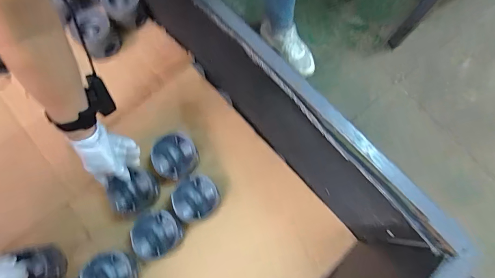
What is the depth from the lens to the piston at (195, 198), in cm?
64.7
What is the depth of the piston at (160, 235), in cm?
62.7
